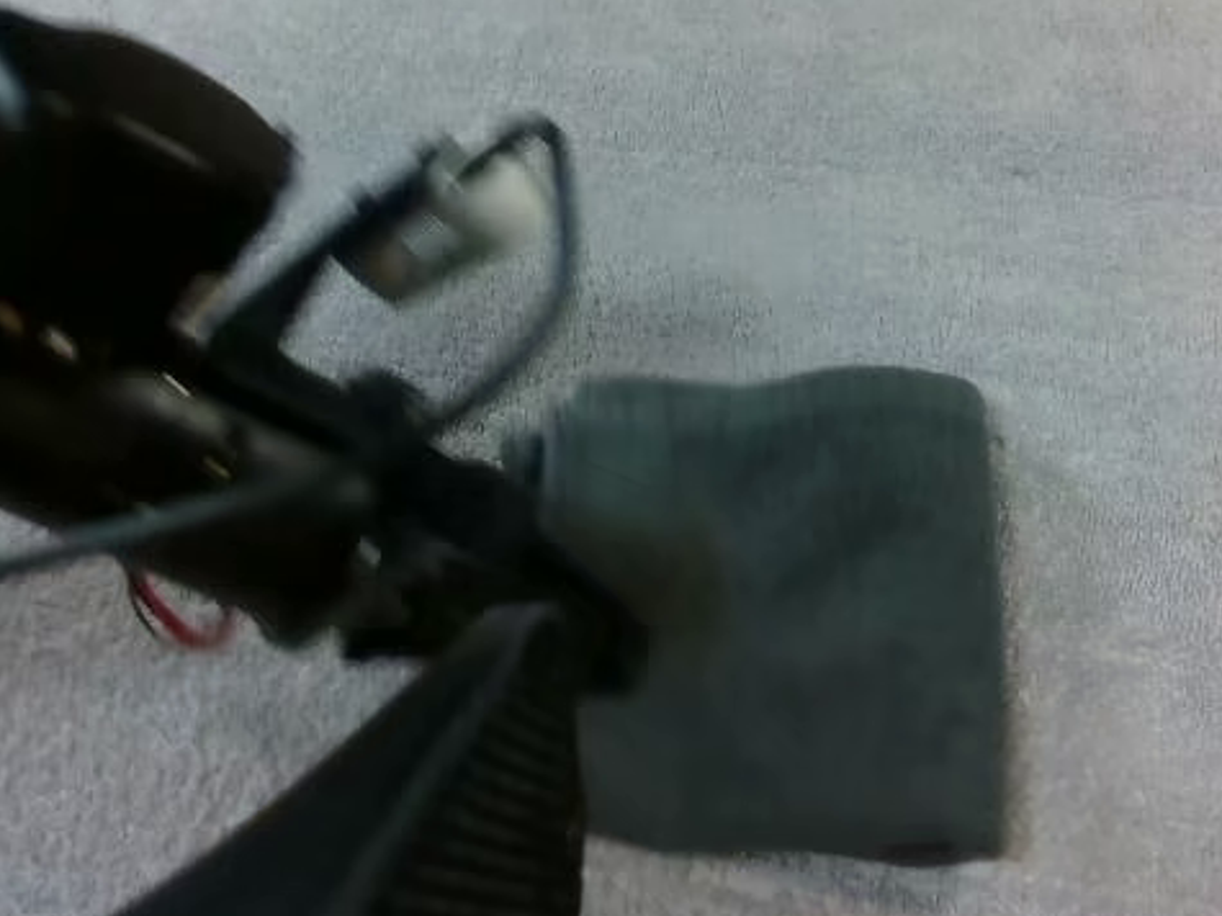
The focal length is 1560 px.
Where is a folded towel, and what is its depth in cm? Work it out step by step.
Position in the image: (791, 569)
Endpoints: (749, 384), (773, 852)
Size in pixels = √((773 - 749)² + (852 - 384)²) = 469 px
Real size ≈ 14.9 cm
Distance = focal length · real size / size in pixels = 1560 · 14.9 / 469 = 49.6 cm
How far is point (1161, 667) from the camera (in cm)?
45.2
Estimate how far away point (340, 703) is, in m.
0.480
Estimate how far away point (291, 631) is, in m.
0.397
